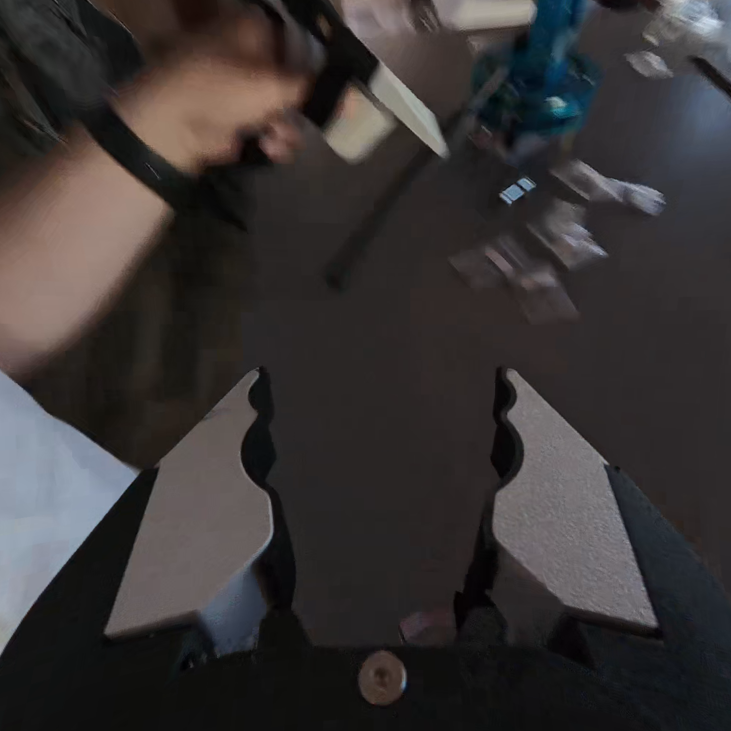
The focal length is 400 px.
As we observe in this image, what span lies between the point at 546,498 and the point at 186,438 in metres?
0.084

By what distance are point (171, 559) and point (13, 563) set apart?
0.155 meters

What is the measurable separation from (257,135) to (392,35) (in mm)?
466

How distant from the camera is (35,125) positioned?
1.416m

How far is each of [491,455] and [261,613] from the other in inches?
8.39

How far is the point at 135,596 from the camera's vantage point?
0.063 metres

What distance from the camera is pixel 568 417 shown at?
0.879 ft

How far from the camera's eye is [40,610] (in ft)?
0.202

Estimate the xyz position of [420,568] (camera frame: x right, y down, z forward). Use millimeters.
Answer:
(33, 120, 220)

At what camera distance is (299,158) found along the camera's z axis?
0.467m

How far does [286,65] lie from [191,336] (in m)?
1.610

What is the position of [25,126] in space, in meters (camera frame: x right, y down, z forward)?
(-1.067, -0.741, 1.418)

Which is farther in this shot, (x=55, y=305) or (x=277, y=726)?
(x=55, y=305)

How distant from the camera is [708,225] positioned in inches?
14.50

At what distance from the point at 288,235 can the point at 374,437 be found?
0.225 metres

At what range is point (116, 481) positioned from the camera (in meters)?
0.238

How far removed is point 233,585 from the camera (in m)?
0.063

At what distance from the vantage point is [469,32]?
624 millimetres

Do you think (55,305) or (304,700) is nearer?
(304,700)

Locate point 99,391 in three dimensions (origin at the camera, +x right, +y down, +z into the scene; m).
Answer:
(-1.025, 0.120, 1.619)

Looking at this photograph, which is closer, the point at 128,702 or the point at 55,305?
the point at 128,702
